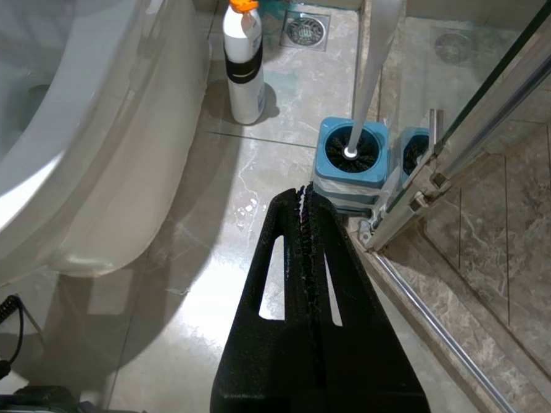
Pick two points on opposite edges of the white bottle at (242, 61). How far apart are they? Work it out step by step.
Physical size ≈ 5.6 cm
Edge pixels: (226, 62), (261, 61)
Apparent size = √((261 − 226)² + (62 − 61)²) = 35 px
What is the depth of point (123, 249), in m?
0.634
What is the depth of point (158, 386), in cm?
61.8
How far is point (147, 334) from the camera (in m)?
0.648
